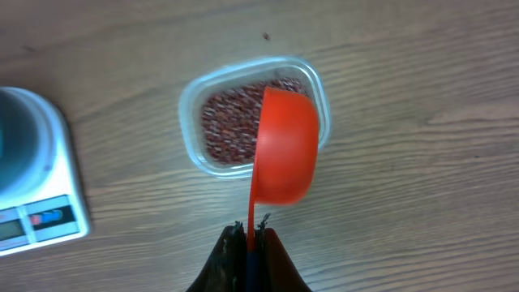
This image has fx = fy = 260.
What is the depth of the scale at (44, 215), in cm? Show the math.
Real size ≈ 19.8 cm
Opposite edges: (45, 99), (45, 245)
Apparent size = 245 - 99 = 146 px
Depth = focal length × real size / apparent size = 260 × 19.8 / 146 = 35.3 cm
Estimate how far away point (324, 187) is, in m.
0.349
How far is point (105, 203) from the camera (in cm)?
36.6
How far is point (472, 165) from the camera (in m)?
0.339
